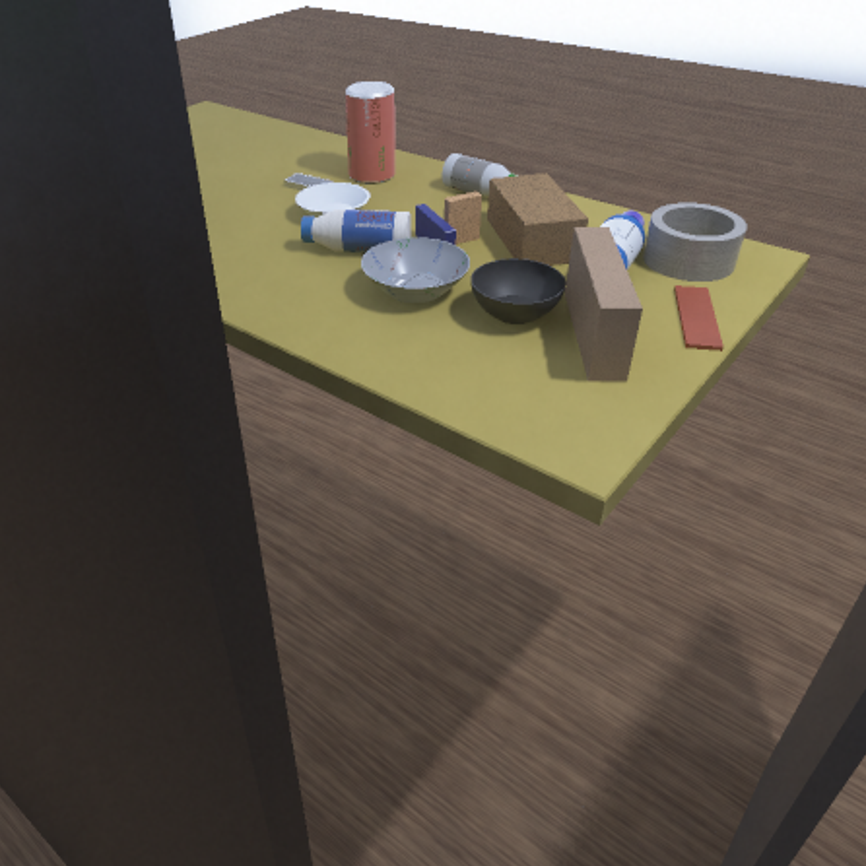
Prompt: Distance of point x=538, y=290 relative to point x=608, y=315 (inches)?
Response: ~6 inches

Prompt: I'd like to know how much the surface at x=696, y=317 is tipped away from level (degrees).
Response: ~0 deg

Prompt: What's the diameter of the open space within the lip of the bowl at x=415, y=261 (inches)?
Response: ~4 inches

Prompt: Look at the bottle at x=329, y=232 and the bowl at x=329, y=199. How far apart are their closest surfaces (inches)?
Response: ~1 inch

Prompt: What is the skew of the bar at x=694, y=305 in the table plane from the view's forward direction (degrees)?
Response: ~7 deg

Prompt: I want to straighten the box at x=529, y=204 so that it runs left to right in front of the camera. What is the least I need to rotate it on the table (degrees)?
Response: ~77 deg

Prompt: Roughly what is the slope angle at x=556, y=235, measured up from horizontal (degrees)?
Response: ~90 deg

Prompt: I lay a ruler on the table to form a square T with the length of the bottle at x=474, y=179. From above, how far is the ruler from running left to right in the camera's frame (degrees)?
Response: ~54 deg

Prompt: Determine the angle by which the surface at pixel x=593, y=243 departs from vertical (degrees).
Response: ~89 deg

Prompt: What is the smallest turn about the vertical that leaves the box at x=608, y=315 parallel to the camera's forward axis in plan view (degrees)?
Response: ~1 deg

